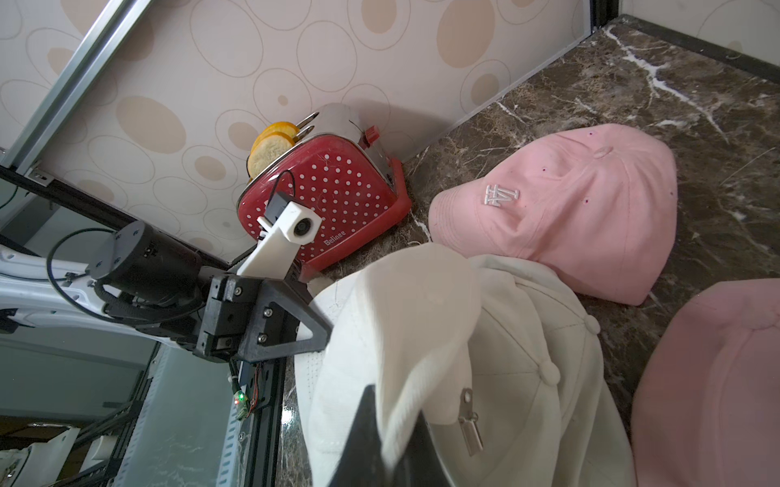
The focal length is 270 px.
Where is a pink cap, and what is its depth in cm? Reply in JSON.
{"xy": [573, 207], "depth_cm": 25.9}
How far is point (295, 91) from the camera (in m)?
0.51
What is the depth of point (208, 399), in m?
0.54
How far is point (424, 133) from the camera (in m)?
0.61
